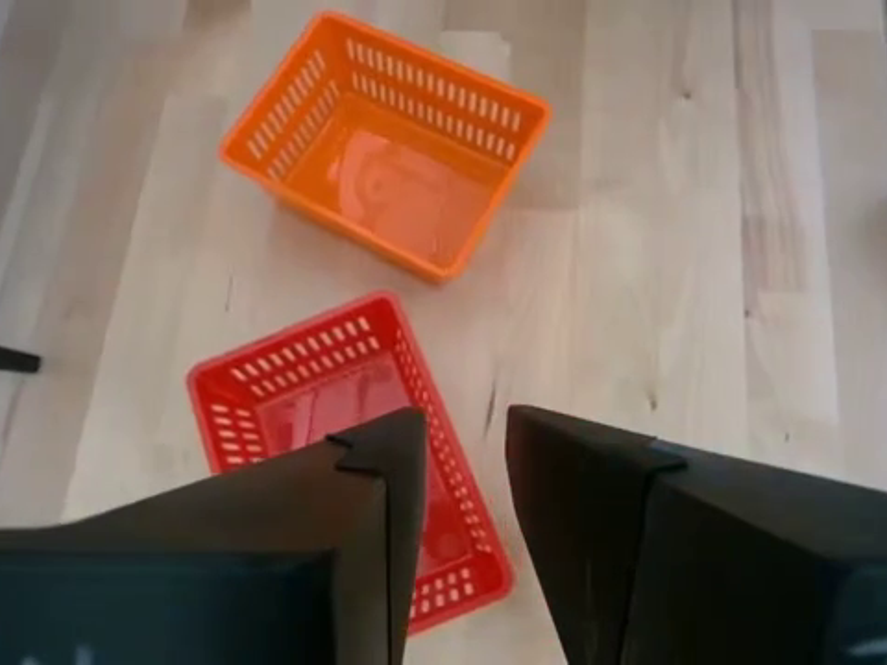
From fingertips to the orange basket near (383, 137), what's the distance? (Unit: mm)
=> 322 millimeters from the fingertips.
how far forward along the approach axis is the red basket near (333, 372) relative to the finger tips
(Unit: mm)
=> 223 millimeters ahead.
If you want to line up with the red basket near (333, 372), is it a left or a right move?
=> Easy: left.
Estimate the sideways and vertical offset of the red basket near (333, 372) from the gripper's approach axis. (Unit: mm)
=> You'd move 53 millimeters left and 81 millimeters down.
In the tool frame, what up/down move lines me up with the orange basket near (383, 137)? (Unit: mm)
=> Shift 46 millimeters up.
